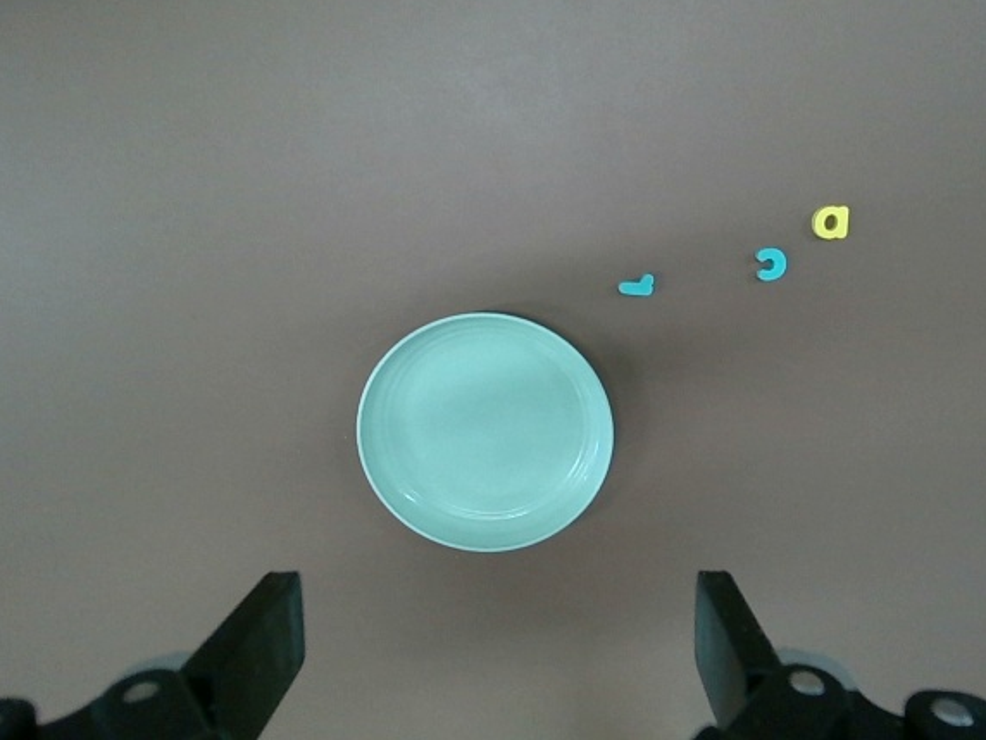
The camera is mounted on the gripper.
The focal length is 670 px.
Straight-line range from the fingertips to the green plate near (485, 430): 14.8 inches.
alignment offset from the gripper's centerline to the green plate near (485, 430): Left by 1.5 inches, then down by 1.9 inches.
